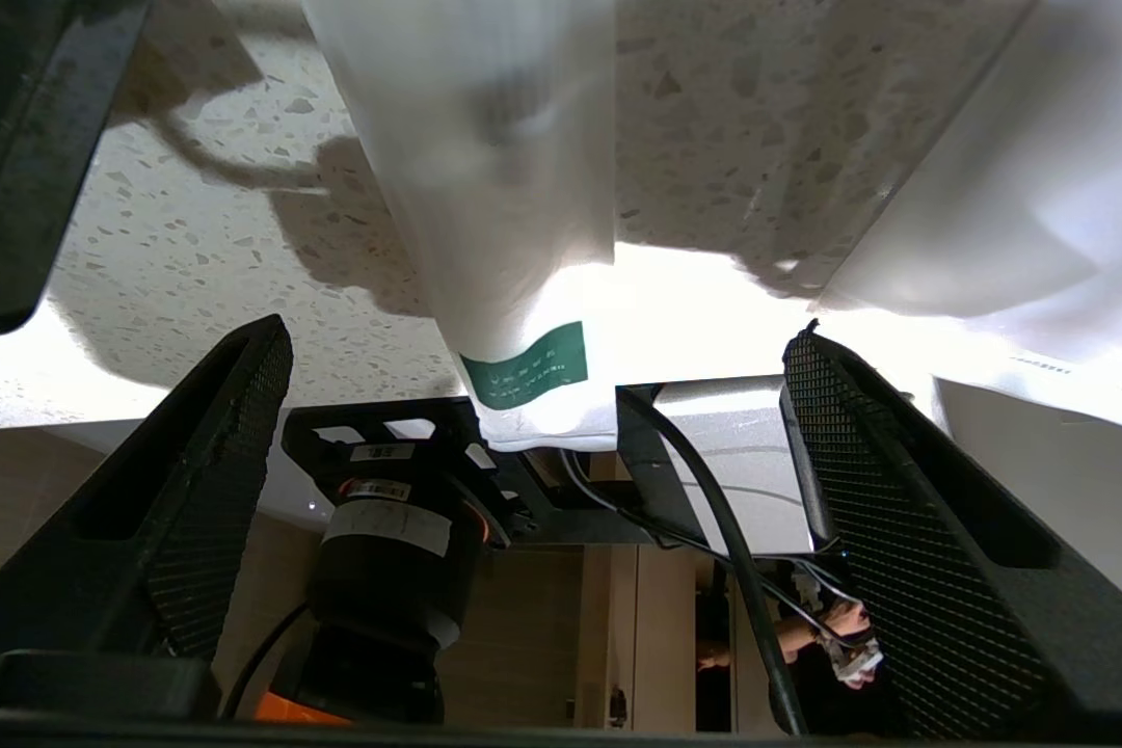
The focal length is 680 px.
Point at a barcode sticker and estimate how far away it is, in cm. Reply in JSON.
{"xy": [365, 453], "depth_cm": 36.8}
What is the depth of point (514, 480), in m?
0.368
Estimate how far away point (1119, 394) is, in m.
0.117
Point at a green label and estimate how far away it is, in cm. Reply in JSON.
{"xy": [512, 380], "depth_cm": 15.0}
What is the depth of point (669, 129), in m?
0.097
